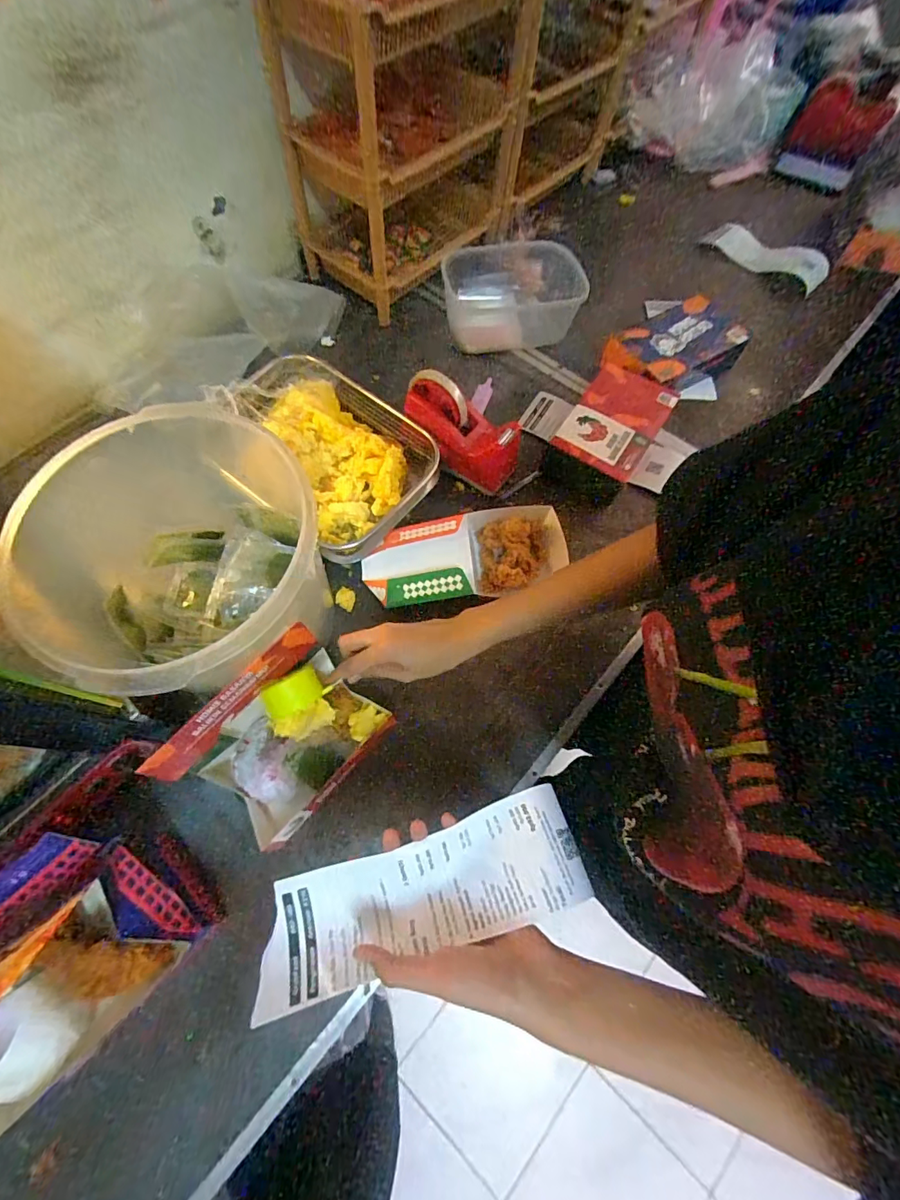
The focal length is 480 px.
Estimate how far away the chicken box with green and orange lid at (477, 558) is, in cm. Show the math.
Edge pixels: (361, 575), (567, 543)
Physical size ≈ 25.8 cm
Size in pixels = √((567 - 361)² + (575 - 543)²) = 208 px
Depth = focal length · physical size / size in pixels = 480 · 25.8 / 208 = 59.5 cm
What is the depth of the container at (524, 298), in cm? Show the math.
Edge pixels: (444, 292), (589, 292)
Physical size ≈ 22.7 cm
Size in pixels = 589 - 444 = 145 px
Depth = focal length · physical size / size in pixels = 480 · 22.7 / 145 = 75.1 cm
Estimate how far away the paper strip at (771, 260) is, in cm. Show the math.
Edge pixels: (710, 232), (825, 280)
Physical size ≈ 21.4 cm
Size in pixels = √((825 - 710)² + (280 - 232)²) = 125 px
Depth = focal length · physical size / size in pixels = 480 · 21.4 / 125 = 82.2 cm
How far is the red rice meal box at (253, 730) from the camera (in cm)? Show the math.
Edge pixels: (308, 629), (157, 782)
Physical size ≈ 20.5 cm
Size in pixels = √((308 - 157)² + (782 - 629)²) = 215 px
Depth = focal length · physical size / size in pixels = 480 · 20.5 / 215 = 45.8 cm
